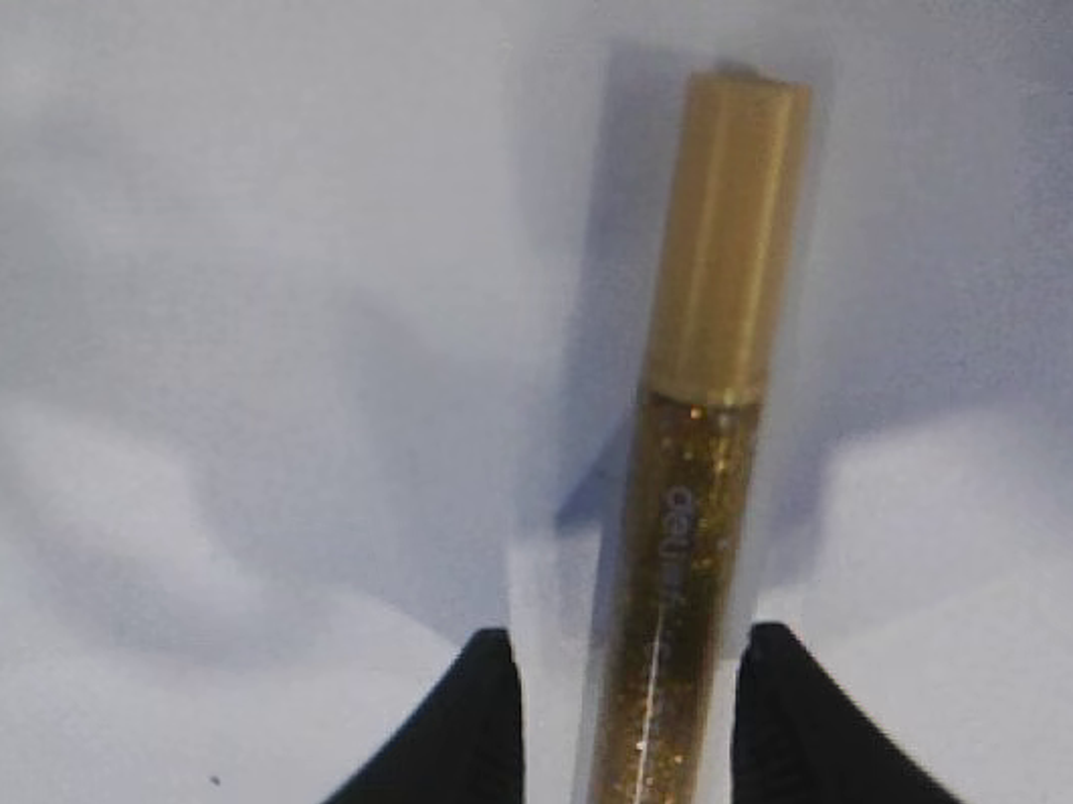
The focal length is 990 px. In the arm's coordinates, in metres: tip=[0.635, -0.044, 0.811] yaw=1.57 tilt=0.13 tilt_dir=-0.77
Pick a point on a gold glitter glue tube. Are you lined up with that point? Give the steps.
Gold glitter glue tube: at (679, 605)
Spot straight below the gripper: (622, 638)
Gap right in the picture ≈ 0.006 m
Gap up in the picture ≈ 0.006 m
Picture right, in the arm's axes = (cos(yaw), sin(yaw)) = (cos(1.57), sin(1.57)) = (0.001, 1.000)
Picture up, in the arm's axes = (-sin(yaw), cos(yaw)) = (-1.000, 0.001)
Move = gap right · picture right + gap up · picture up = 0.006 · (0.001, 1.000) + 0.006 · (-1.000, 0.001) = (-0.006, 0.006) m
Target = tip + move = (0.635, -0.044) + (-0.006, 0.006) = (0.629, -0.038) m
Length of the move = √((-0.006)² + 0.006²) = 0.008 m
Lined up (within 0.02 m)? 0.008 < 0.02, so yes
